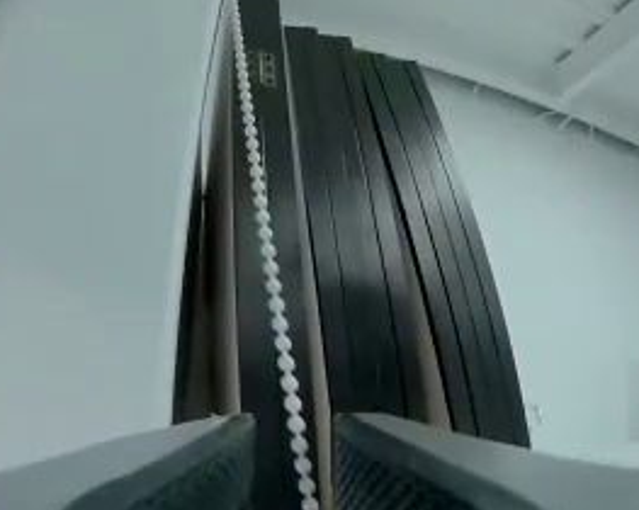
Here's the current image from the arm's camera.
Query: How far away does the point at <18, 200> sit from the point where this was shot?
[a] 8.5 inches
[b] 14.3 inches
Result: a
Query: How far away does the point at <581, 394> sit from the point where this was shot?
[a] 39.5 inches
[b] 24.7 inches
[c] 63.1 inches
[d] 100.7 inches
Result: c
Query: How far away does the point at <448, 76> sit from the point where this was shot?
[a] 538.3 inches
[b] 280.5 inches
[c] 76.2 inches
[d] 146.2 inches
Result: c
Query: How far away does the point at <460, 236> sit from the point where this was shot?
[a] 20.9 inches
[b] 10.4 inches
Result: a
Query: How far away does the point at <523, 297> sit from the point where this was shot?
[a] 64.7 inches
[b] 29.4 inches
Result: a
Query: How far away does the point at <436, 154> sit from the point where this was shot?
[a] 45.9 inches
[b] 22.1 inches
Result: b
Query: Please compute the straight-line distance between the point at <18, 200> and the point at <297, 176>.
[a] 6.1 inches
[b] 2.4 inches
[c] 3.8 inches
[d] 9.6 inches
Result: d
Query: If I'm looking through this camera, how far away is the point at <297, 176>?
[a] 13.8 inches
[b] 28.8 inches
Result: a
